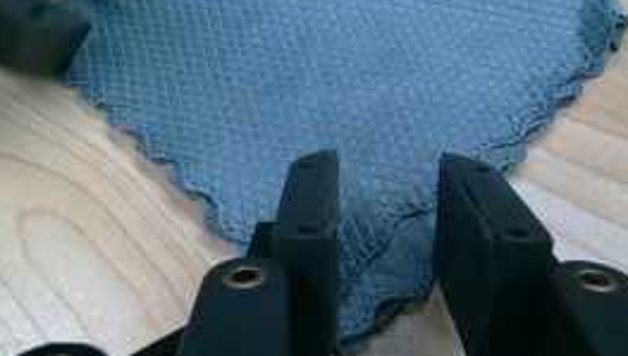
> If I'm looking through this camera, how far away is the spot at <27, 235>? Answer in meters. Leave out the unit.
0.119
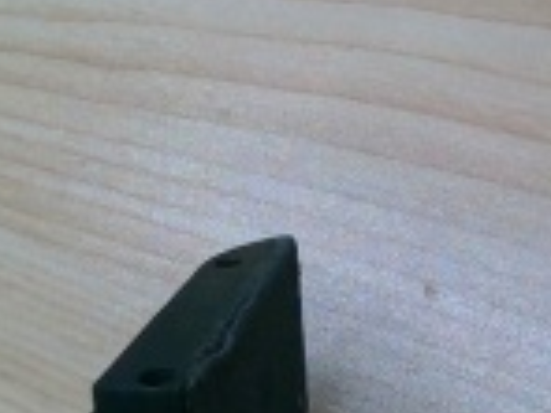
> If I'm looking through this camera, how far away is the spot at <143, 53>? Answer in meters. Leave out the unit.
0.147
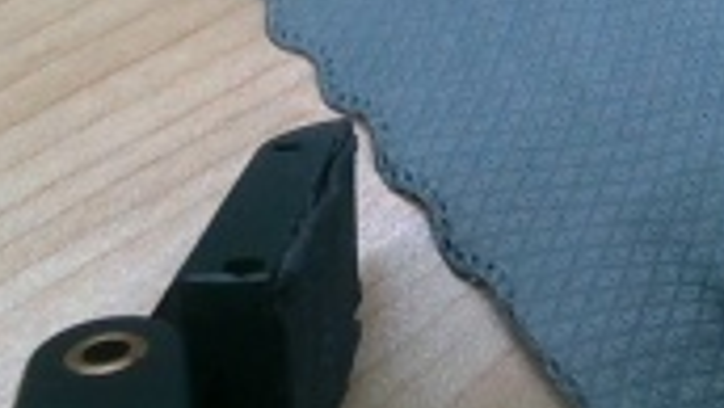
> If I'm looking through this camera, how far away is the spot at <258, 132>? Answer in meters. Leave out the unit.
0.123
